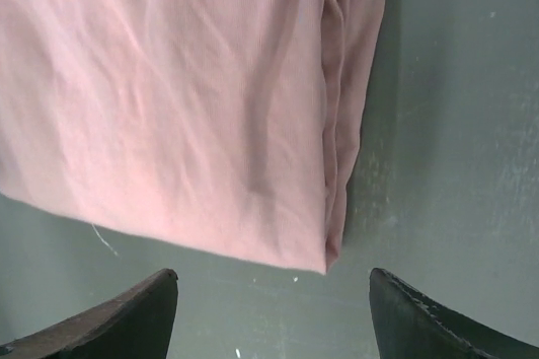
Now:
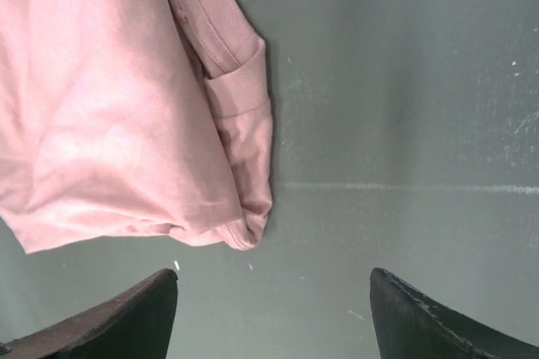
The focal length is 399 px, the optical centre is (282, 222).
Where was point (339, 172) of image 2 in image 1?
hidden
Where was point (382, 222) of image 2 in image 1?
hidden
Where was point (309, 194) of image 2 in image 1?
hidden
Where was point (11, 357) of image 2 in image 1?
on the gripper
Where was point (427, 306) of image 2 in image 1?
on the gripper
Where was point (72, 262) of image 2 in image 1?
hidden
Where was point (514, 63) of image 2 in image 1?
out of view
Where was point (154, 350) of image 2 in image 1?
on the gripper
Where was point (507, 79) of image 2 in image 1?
out of view
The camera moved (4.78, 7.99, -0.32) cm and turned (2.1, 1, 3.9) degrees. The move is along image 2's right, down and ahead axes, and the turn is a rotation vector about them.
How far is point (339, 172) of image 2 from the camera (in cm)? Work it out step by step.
Match in image 1: hidden, so can't triangulate
Estimated depth ≈ 23.1 cm
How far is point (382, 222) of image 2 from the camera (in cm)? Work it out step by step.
Match in image 1: hidden, so can't triangulate
Estimated depth ≈ 23.4 cm
